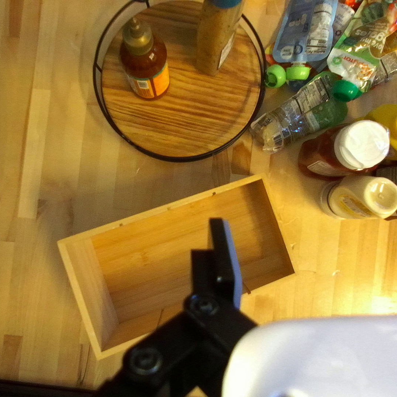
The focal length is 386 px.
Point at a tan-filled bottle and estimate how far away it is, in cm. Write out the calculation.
Position in the image: (214, 43)
Endpoints: (196, 31), (233, 39)
Apparent size = sqrt((233 - 196)^2 + (39 - 31)^2) = 38 px
True size: about 4.3 cm
Depth = focal length * true size / apparent size = 386 * 4.3 / 38 = 43.7 cm
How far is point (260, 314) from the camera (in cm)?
56.8
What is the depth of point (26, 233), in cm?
57.8
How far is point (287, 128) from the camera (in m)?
0.54
